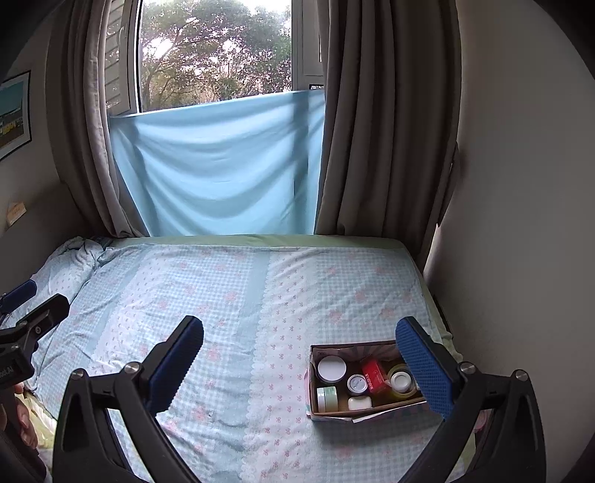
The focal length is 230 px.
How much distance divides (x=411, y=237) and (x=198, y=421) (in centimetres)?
110.2

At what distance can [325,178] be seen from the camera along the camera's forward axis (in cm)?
89.6

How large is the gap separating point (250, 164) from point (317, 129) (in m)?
0.365

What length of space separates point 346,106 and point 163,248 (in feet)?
3.248

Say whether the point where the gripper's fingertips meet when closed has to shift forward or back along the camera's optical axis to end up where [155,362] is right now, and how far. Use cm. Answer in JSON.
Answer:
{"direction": "back", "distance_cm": 5.9}

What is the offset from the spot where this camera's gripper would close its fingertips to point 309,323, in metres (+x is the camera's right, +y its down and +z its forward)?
(0.033, 0.171, 0.539)

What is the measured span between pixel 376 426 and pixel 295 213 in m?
1.047

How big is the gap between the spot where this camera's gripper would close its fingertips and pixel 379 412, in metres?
0.420

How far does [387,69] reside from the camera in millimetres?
574

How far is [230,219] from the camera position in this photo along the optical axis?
4.047 feet

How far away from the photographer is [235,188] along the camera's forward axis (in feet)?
3.693

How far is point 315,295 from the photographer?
0.751 m

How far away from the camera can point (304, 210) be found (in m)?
1.208

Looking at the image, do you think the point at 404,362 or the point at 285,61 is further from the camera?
the point at 285,61

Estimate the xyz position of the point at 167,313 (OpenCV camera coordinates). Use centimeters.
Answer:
(-45.3, 20.5, 68.2)

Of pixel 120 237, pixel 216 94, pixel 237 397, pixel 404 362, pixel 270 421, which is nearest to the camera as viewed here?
pixel 270 421

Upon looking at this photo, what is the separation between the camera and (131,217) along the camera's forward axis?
3.590ft

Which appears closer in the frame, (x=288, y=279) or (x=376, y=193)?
(x=288, y=279)

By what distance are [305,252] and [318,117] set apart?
617 mm

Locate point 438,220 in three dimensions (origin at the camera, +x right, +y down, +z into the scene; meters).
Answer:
(0.626, -0.149, 0.870)

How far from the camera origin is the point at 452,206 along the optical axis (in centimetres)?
78.8

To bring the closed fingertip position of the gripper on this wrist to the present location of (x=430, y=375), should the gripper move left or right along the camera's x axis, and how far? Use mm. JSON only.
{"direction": "right", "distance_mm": 56}

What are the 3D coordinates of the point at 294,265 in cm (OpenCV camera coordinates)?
(-1.4, 4.2, 86.1)

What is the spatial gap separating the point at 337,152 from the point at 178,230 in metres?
1.045

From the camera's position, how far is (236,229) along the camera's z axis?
4.168ft

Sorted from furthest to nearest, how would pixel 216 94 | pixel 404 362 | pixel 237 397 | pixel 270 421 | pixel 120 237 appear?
pixel 120 237
pixel 216 94
pixel 404 362
pixel 237 397
pixel 270 421

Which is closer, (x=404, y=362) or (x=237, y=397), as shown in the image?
(x=237, y=397)
